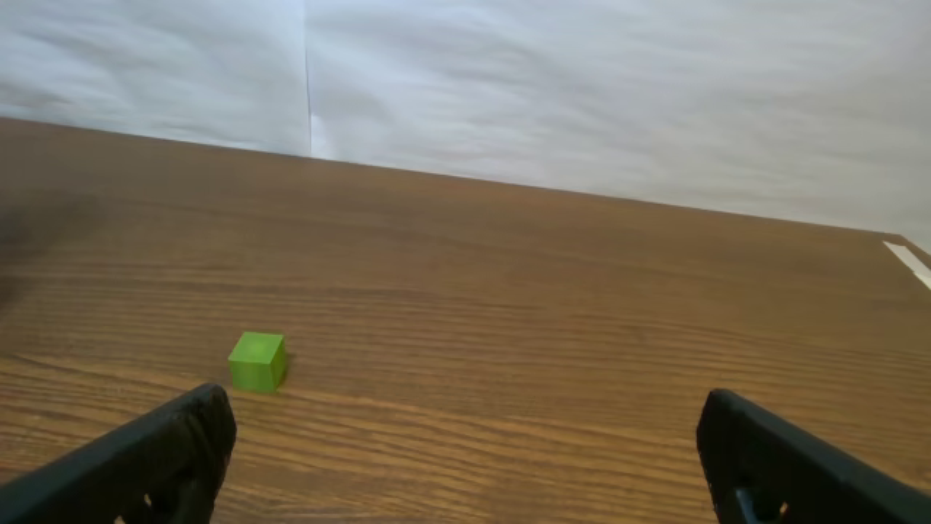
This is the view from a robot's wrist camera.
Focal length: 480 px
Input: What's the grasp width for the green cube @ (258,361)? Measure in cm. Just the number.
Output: 3.4
